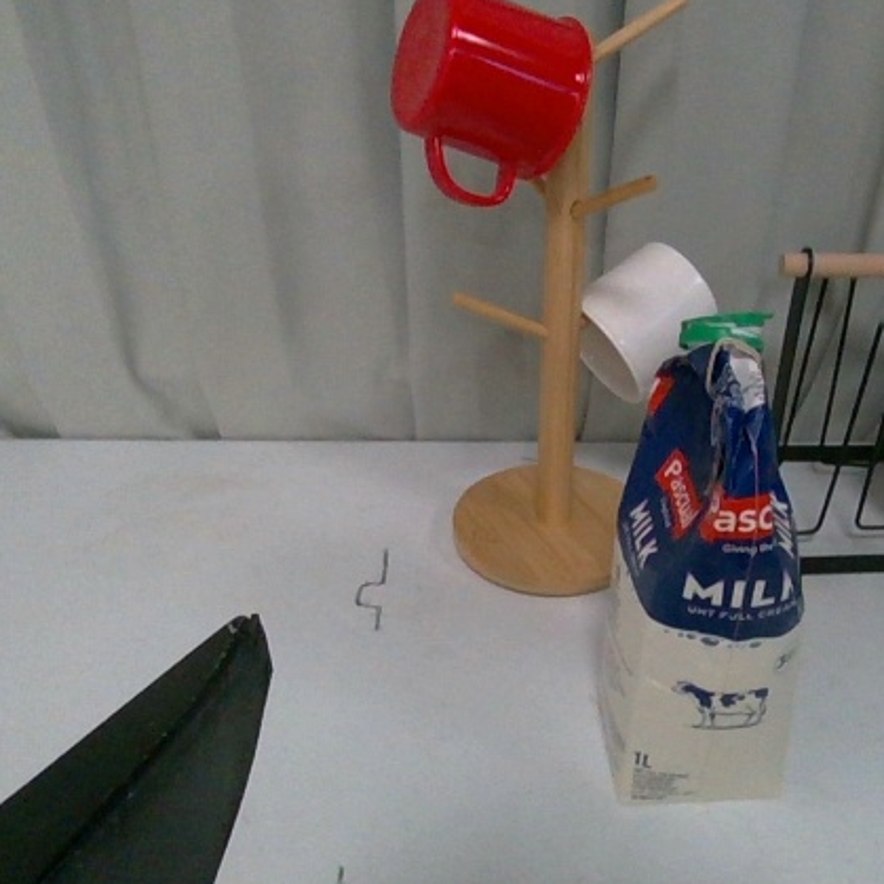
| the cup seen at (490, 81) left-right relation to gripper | left |
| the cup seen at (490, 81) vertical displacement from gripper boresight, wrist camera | up 26 mm |
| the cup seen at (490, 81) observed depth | 359 mm |
